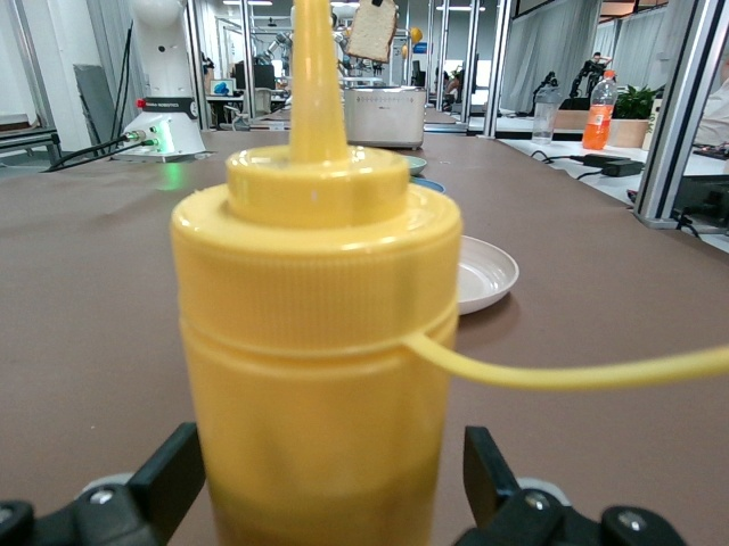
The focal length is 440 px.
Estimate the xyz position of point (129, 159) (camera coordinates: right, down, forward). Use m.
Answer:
(-0.602, -0.291, 1.106)

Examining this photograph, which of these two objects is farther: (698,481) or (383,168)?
(698,481)

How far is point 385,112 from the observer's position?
1.266 meters

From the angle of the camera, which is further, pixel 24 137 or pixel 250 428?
pixel 24 137

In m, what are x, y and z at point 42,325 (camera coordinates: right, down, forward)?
(-0.267, 0.042, 0.359)

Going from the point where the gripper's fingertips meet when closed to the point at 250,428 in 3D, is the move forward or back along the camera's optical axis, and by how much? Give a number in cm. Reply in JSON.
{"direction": "back", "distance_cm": 6.6}

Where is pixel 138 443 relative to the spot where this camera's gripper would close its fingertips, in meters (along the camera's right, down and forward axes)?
(-0.117, 0.034, 0.080)

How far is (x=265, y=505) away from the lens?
10.6cm

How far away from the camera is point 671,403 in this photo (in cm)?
27.9

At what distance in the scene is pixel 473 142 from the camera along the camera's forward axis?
1.583 m

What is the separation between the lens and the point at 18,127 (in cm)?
168.8

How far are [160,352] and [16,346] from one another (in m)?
0.112

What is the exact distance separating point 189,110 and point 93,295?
2.807 ft

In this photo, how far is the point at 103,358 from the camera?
1.042 feet

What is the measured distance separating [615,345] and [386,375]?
0.314 m

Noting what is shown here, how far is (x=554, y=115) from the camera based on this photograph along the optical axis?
1680 mm

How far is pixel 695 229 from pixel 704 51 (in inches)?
9.61

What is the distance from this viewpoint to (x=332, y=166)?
0.089 metres

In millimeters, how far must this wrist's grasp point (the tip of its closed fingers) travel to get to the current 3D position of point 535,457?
131

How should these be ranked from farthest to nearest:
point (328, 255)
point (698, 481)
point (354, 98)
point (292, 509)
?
point (354, 98), point (698, 481), point (292, 509), point (328, 255)

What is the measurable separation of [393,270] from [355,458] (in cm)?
4.6

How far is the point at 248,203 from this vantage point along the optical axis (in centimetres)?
9.0

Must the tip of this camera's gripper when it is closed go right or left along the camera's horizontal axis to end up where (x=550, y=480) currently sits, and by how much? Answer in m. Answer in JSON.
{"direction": "right", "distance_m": 0.104}

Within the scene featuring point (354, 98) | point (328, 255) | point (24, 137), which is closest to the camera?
point (328, 255)

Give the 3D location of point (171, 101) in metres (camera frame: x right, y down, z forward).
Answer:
(-0.484, -0.428, 1.081)

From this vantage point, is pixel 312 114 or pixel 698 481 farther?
pixel 698 481

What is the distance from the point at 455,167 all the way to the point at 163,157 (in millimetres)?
721
